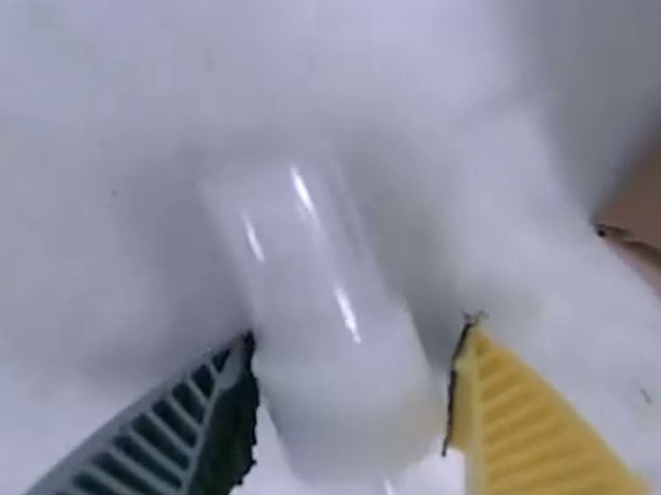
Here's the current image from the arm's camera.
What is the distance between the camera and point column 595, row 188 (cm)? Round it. Point column 595, row 188 sits about 13cm away.
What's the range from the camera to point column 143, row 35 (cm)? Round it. Depth: 11cm.
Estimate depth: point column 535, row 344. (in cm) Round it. 14cm from the camera.
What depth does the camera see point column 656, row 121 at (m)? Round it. Roughly 0.13m from the viewpoint.
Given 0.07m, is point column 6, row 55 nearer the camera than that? no
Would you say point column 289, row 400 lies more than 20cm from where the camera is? no
